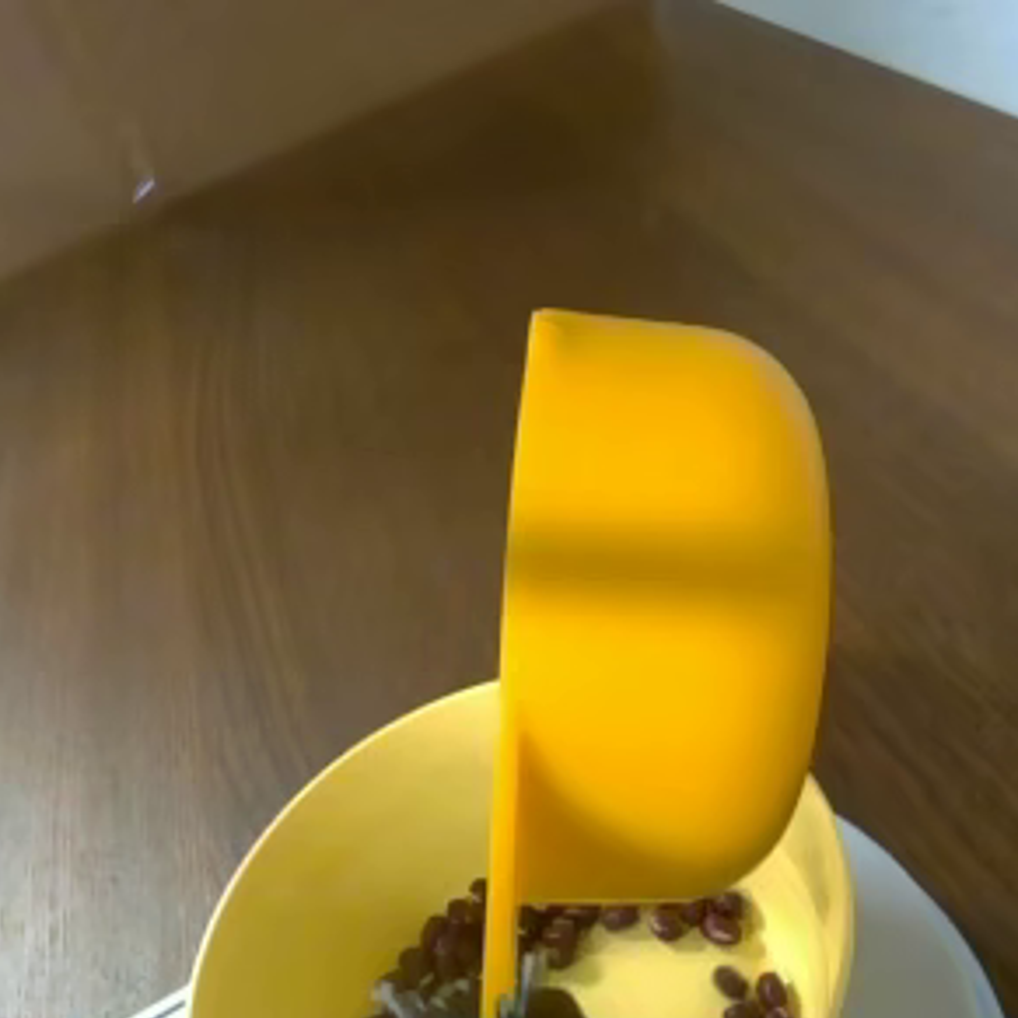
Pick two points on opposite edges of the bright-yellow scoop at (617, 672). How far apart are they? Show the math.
True span ≈ 2.9 cm
Edges: (503, 666), (821, 683)
Apparent span = √((821 - 503)² + (683 - 666)²) = 318 px
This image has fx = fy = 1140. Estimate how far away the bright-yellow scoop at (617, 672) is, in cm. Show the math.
Distance = focal length × true span / apparent span = 1140 × 2.9 / 318 = 10.4 cm
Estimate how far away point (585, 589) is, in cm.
9.8
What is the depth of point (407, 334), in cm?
57.1
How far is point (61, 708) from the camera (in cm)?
43.4
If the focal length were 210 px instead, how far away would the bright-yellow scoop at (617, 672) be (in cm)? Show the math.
Distance = focal length × true span / apparent span = 210 × 2.9 / 318 = 1.9 cm
